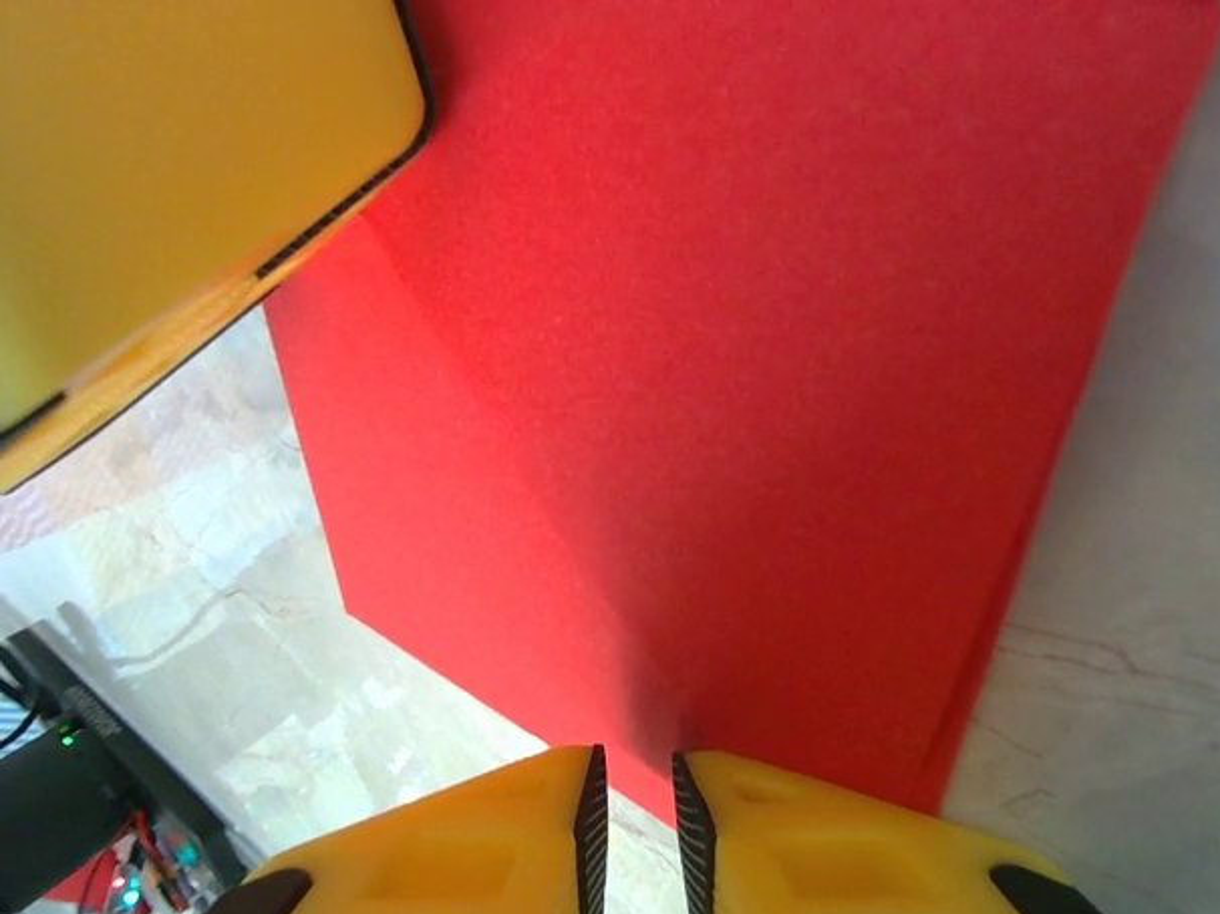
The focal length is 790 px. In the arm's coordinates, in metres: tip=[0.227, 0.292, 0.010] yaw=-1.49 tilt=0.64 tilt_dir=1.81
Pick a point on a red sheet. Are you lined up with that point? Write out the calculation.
Red sheet: at (687, 377)
Spot straight below the gripper: (662, 767)
Offset right in the picture ~ 0.003 m
Offset up in the picture ~ 0.052 m
Picture right, in the arm's axes = (cos(yaw), sin(yaw)) = (cos(-1.49), sin(-1.49)) = (0.081, -0.997)
Picture up, in the arm's axes = (-sin(yaw), cos(yaw)) = (0.997, 0.081)
Move = offset right * picture right + offset up * picture up = 0.003 * (0.081, -0.997) + 0.052 * (0.997, 0.081) = (0.052, 0.001) m
New position = tip + move = (0.227, 0.292) + (0.052, 0.001) = (0.279, 0.293) m
Length of the move = sqrt(0.052**2 + 0.001**2) = 0.052 m
Lined up (within 0.02 m)? 0.052 >= 0.02, so no
